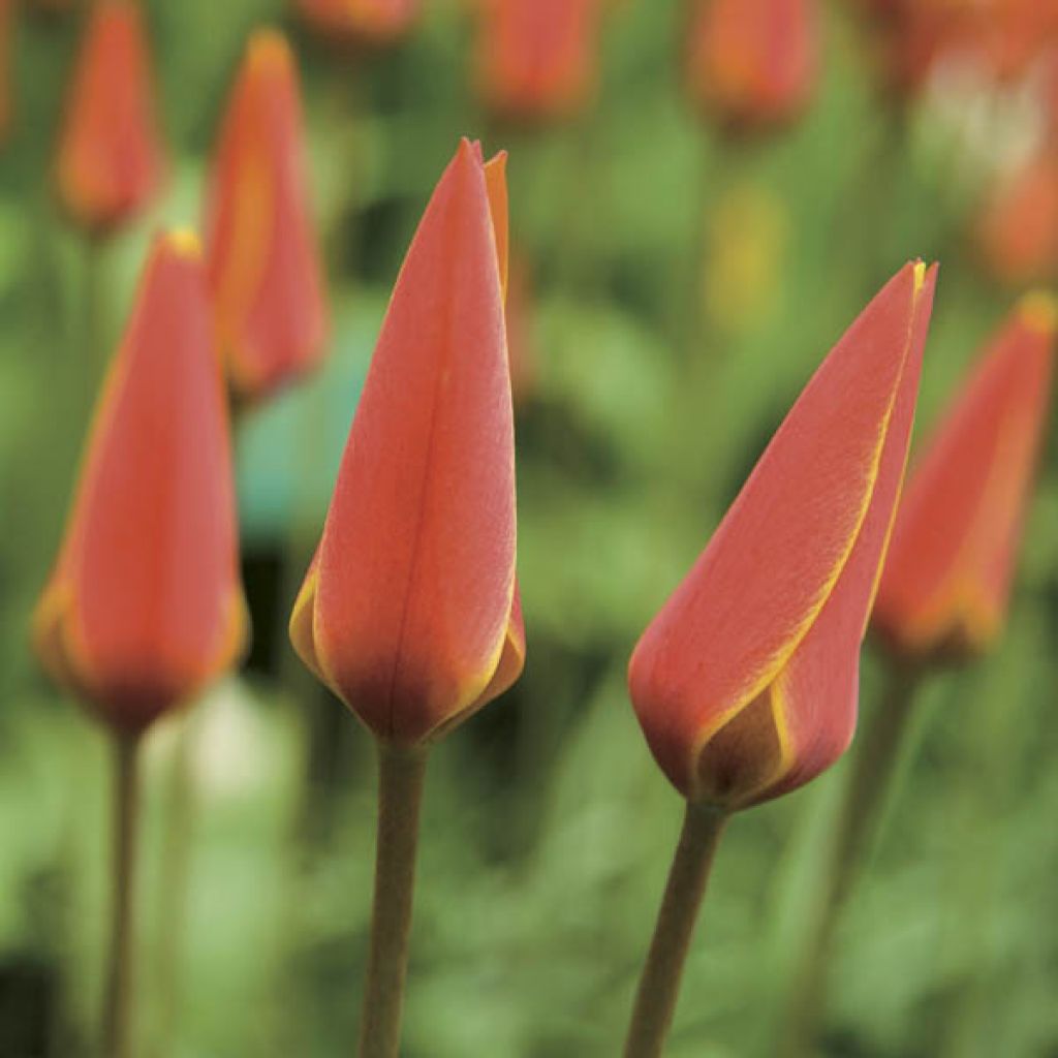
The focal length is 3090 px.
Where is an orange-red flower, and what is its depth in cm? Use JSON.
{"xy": [426, 488], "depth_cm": 28.1}
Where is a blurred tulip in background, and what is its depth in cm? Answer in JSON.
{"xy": [263, 229], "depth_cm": 40.5}
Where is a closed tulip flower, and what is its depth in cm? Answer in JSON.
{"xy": [152, 517], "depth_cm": 33.6}
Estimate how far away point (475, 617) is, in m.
0.286
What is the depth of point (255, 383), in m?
0.418
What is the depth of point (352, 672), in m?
0.287
